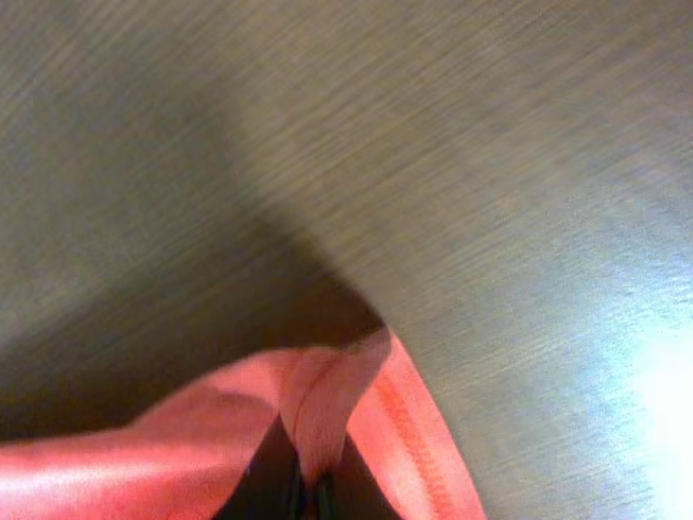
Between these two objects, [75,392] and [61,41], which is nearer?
[61,41]

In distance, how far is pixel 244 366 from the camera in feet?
0.463

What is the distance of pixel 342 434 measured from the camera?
8.0 cm

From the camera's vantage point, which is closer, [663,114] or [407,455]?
[663,114]

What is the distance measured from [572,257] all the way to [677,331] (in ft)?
0.106

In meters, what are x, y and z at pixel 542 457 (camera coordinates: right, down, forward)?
(0.055, 0.056, 0.138)

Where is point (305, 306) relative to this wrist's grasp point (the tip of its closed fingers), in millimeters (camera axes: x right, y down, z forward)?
(-4, -21, 41)

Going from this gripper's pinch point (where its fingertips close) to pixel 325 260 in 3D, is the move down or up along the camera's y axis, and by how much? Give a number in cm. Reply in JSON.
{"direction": "up", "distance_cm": 3.4}

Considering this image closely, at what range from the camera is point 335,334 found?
13.7 cm

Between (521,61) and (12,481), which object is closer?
(521,61)

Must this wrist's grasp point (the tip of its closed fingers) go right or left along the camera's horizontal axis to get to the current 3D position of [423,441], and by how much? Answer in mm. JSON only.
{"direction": "right", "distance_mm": 30}

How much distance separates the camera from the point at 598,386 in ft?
0.431

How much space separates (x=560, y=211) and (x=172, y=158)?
0.106 meters

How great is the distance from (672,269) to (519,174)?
4.4 centimetres

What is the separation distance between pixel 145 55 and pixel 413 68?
0.242 ft

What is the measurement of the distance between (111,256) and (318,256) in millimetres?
65

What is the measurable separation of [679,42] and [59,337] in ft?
0.625

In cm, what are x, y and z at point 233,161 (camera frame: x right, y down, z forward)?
(-3.2, -2.8, 12.9)

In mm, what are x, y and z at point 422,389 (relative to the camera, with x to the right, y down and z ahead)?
(21, 37, 136)

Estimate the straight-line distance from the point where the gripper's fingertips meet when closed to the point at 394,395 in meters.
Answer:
0.046

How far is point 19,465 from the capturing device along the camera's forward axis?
149 millimetres

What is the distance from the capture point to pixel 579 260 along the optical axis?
0.125 meters

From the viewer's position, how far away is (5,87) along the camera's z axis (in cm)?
13.2

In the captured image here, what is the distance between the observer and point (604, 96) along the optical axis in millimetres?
116

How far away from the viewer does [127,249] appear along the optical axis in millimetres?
139
